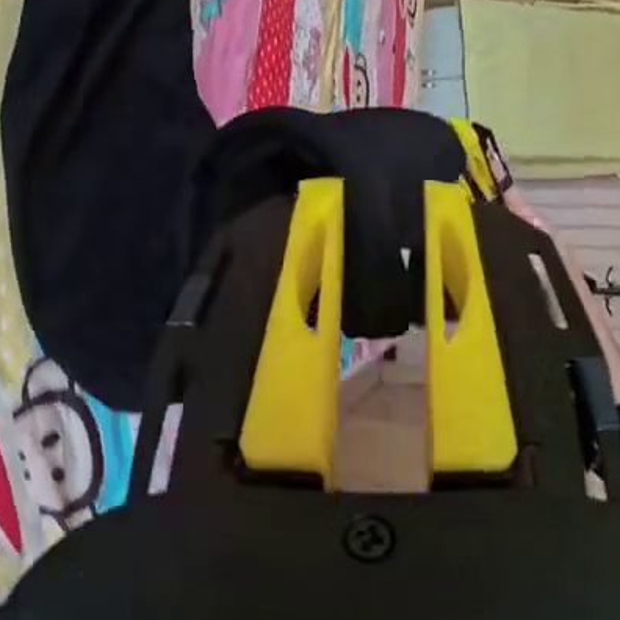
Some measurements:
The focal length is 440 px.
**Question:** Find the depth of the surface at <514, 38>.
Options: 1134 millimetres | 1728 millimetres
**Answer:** 1728 millimetres

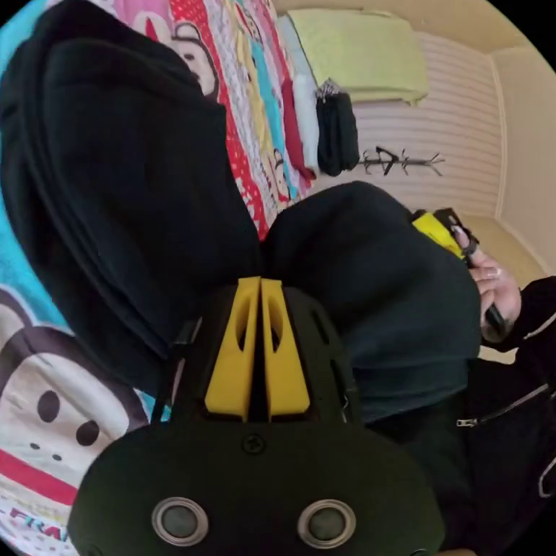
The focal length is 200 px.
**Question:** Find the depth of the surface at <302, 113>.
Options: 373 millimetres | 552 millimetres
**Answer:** 552 millimetres

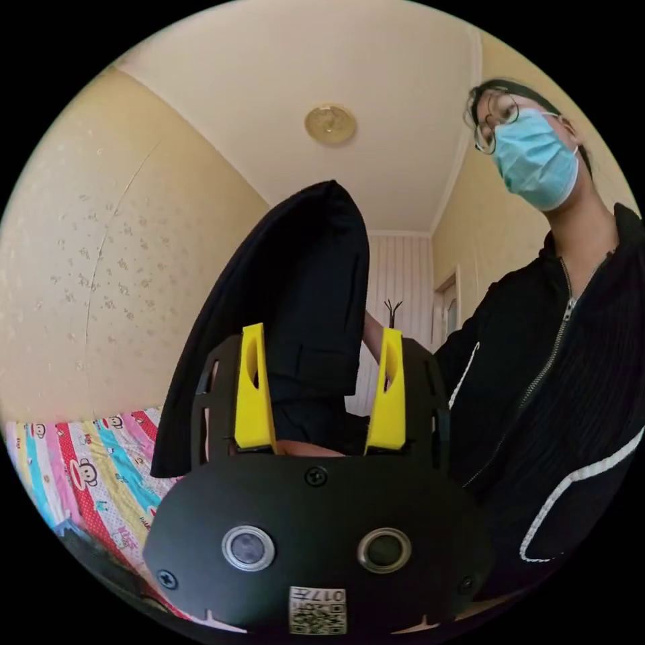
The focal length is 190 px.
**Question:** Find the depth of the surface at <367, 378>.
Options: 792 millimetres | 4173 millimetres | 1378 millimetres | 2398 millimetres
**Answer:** 2398 millimetres

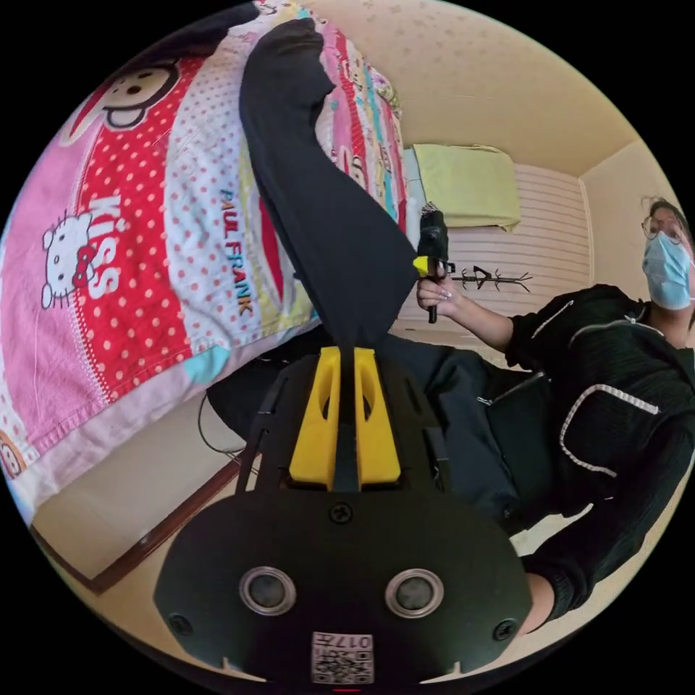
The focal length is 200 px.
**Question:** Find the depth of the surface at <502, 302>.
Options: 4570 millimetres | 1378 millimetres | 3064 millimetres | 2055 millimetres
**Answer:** 2055 millimetres

